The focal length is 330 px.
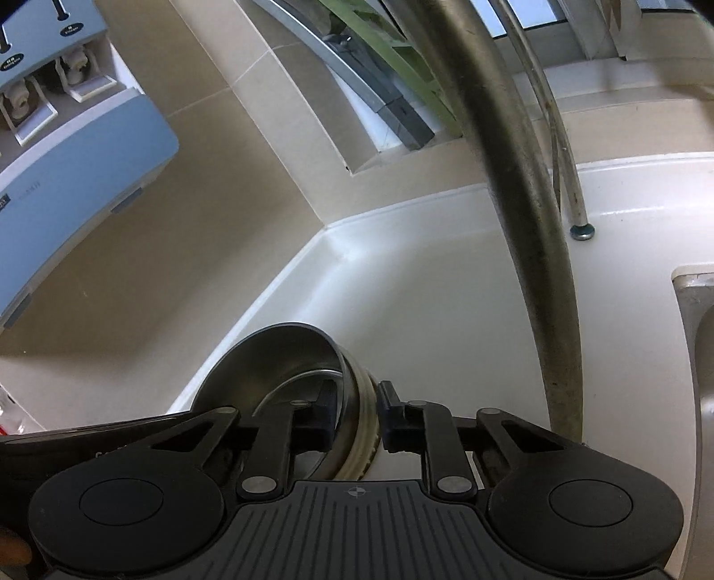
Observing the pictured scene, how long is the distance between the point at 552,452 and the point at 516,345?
19.6 centimetres

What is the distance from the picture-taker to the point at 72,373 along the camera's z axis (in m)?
0.25

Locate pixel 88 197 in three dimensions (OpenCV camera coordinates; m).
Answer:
(-0.229, -0.099, 0.213)

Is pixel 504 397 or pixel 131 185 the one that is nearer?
pixel 504 397

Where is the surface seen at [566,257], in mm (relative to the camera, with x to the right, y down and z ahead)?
(57, -15, 77)

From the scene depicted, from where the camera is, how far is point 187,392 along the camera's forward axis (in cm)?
34.6

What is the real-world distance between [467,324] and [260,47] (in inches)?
16.53

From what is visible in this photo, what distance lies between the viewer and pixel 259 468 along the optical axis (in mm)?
63

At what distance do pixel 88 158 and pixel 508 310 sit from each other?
400 millimetres

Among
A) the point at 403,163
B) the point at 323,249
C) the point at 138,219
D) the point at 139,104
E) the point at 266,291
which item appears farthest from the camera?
the point at 323,249

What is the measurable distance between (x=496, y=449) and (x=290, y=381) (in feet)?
0.50

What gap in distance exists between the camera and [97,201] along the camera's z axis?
22.0 cm

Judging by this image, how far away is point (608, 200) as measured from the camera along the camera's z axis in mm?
264

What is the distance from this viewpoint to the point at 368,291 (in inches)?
16.48

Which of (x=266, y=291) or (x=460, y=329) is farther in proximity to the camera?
(x=266, y=291)

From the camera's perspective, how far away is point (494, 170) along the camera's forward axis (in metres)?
0.07

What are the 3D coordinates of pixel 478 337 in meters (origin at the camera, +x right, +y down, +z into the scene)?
(0.104, 0.021, 0.269)

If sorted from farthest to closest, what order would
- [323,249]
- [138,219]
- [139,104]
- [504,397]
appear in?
1. [323,249]
2. [138,219]
3. [139,104]
4. [504,397]

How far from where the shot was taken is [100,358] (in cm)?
27.8

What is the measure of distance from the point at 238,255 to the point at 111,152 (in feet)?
0.70

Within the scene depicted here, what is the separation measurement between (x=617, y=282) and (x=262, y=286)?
15.97 inches

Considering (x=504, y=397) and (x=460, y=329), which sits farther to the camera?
(x=460, y=329)

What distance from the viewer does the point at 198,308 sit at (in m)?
0.37
